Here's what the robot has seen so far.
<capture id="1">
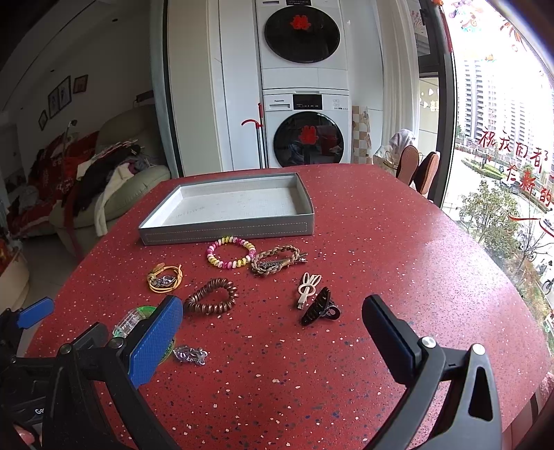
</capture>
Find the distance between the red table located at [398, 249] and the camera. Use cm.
27 centimeters
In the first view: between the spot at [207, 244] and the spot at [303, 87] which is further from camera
The spot at [303, 87]
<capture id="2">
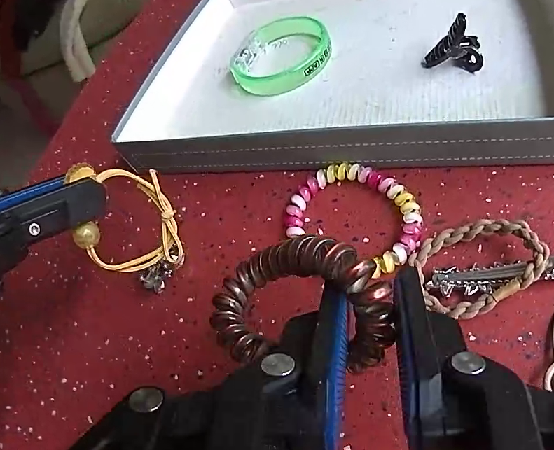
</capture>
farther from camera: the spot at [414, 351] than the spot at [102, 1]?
No
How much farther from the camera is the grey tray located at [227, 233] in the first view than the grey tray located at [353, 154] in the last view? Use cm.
10 centimeters
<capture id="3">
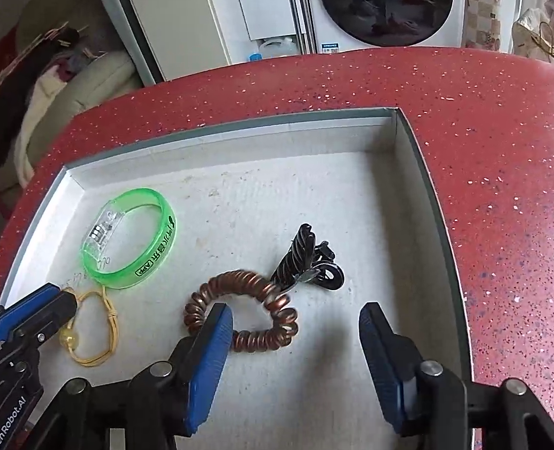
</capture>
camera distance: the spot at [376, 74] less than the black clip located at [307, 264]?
No
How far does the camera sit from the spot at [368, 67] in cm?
28 centimeters
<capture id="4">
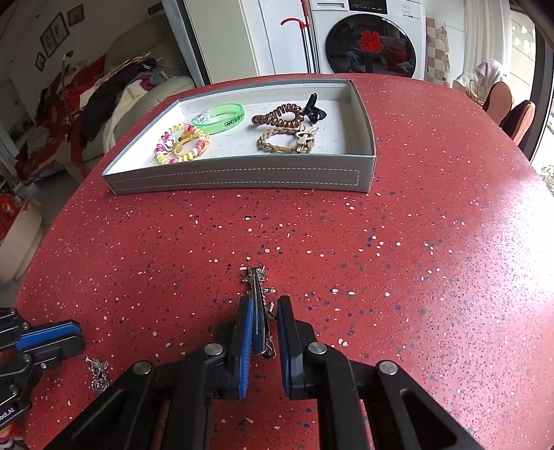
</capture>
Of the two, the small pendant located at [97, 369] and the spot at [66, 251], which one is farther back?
The spot at [66, 251]
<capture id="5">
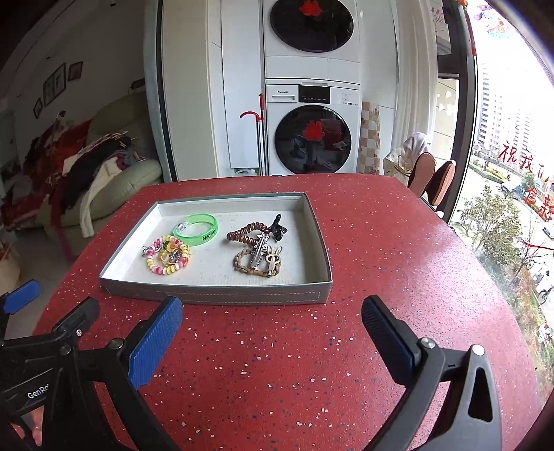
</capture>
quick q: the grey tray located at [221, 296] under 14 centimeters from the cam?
No
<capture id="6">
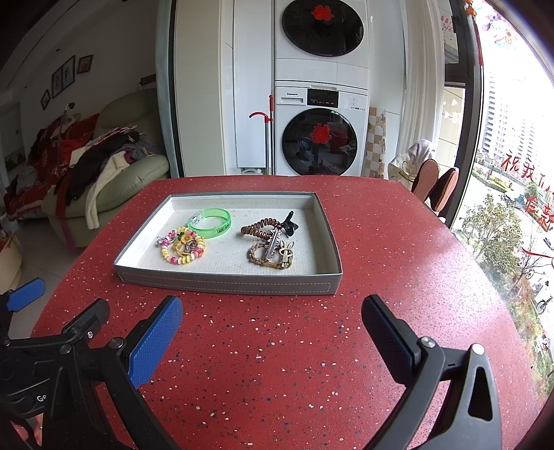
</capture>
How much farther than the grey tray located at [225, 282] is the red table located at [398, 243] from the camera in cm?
9 centimeters
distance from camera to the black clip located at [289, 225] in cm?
32 centimeters
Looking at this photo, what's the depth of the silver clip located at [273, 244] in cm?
30 centimeters
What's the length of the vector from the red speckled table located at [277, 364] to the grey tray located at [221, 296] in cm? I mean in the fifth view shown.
9 centimeters
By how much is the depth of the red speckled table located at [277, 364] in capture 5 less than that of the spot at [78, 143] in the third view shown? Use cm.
17 centimeters
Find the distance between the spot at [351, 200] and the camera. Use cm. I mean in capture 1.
42 centimeters
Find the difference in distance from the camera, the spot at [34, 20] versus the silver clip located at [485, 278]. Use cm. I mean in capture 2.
84 centimeters
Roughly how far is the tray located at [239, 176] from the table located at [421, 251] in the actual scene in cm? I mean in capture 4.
15 centimeters
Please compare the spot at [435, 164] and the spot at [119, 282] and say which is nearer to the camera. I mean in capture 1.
The spot at [119, 282]
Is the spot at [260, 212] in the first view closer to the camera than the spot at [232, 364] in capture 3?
No
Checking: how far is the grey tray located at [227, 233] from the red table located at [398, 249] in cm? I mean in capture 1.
26 centimeters
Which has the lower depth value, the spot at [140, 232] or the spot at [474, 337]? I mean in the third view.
The spot at [474, 337]
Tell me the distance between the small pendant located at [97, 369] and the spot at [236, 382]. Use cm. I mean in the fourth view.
14 centimeters
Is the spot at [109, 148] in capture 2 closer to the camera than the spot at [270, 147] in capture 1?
Yes
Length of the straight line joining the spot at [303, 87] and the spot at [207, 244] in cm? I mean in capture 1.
132 centimeters
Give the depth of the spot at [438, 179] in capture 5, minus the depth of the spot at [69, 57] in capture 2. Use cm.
-29 centimeters
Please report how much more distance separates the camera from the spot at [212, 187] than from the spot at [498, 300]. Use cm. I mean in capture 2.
11 centimeters
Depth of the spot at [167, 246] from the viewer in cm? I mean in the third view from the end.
18 centimeters
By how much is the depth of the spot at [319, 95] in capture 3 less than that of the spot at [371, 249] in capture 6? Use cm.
5 centimeters
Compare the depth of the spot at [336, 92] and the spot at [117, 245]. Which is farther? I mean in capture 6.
The spot at [336, 92]
